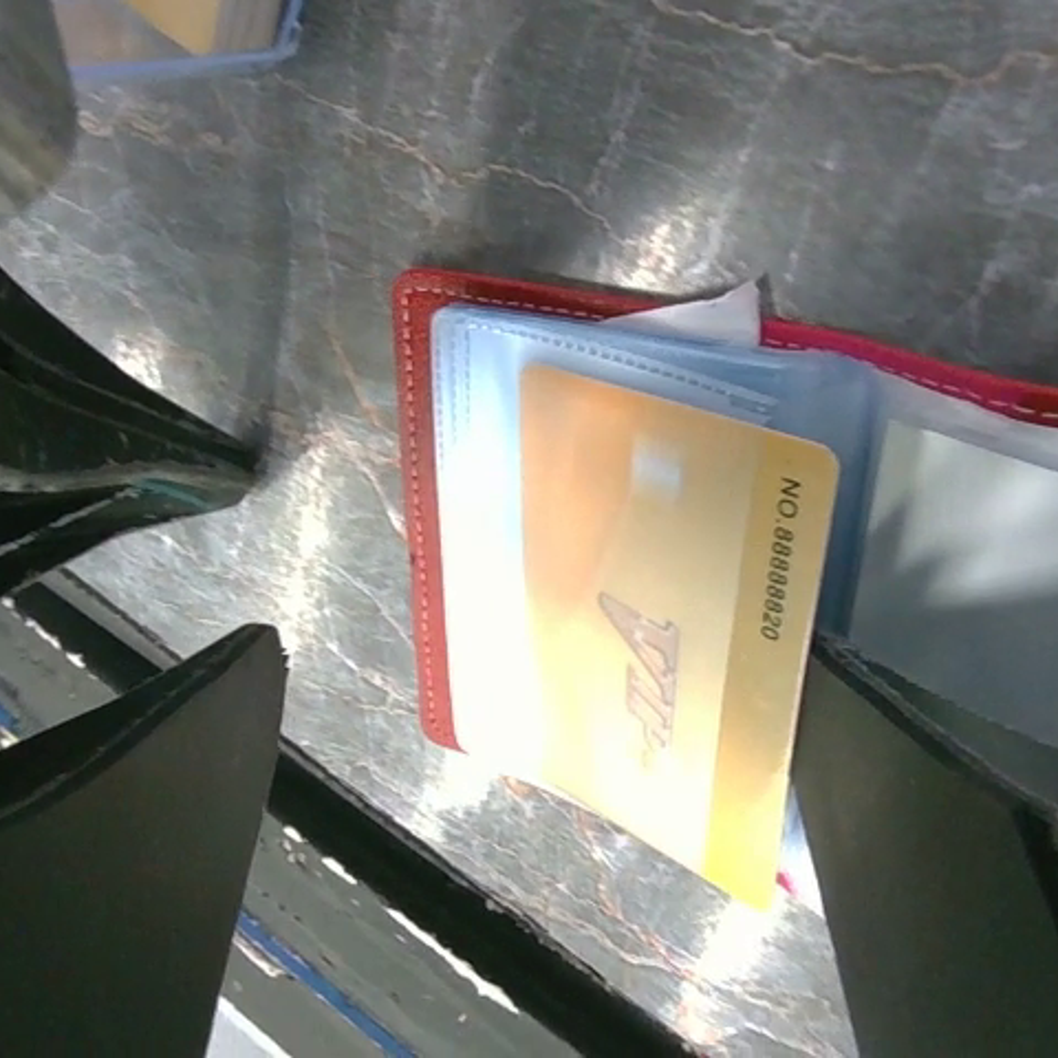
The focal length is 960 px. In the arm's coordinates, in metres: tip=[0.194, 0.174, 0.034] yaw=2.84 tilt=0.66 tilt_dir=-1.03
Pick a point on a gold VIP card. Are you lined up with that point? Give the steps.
Gold VIP card: pixel (675, 497)
Spot straight below the gripper: (572, 602)
Error right in the picture: about 0.018 m
Error up in the picture: about 0.024 m
Picture right, in the arm's axes = (cos(yaw), sin(yaw)) = (cos(2.84), sin(2.84)) = (-0.955, 0.297)
Picture up, in the arm's axes = (-sin(yaw), cos(yaw)) = (-0.297, -0.955)
Move = error right * picture right + error up * picture up = 0.018 * (-0.955, 0.297) + 0.024 * (-0.297, -0.955) = (-0.024, -0.018) m
New position = tip + move = (0.194, 0.174) + (-0.024, -0.018) = (0.170, 0.156) m
Length of the move = sqrt((-0.024)^2 + (-0.018)^2) = 0.030 m
Lined up (within 0.02 m)? 0.030 >= 0.02, so no
